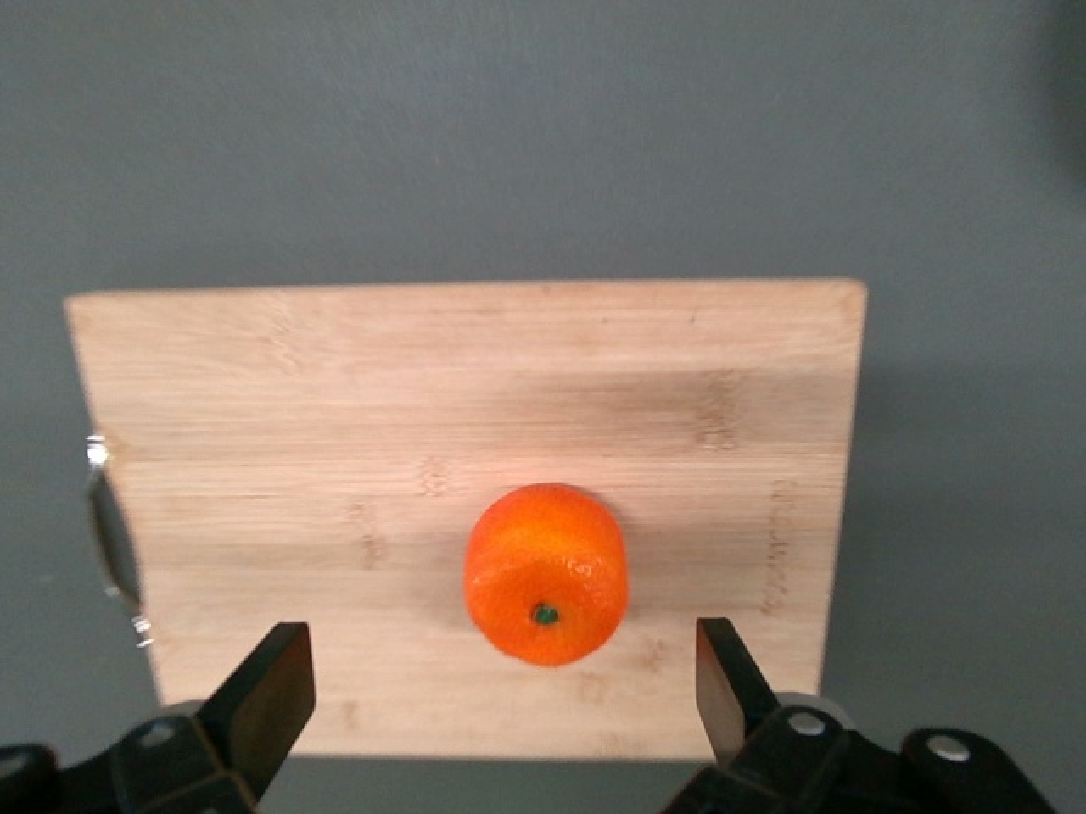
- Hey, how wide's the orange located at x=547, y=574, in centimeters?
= 6.4
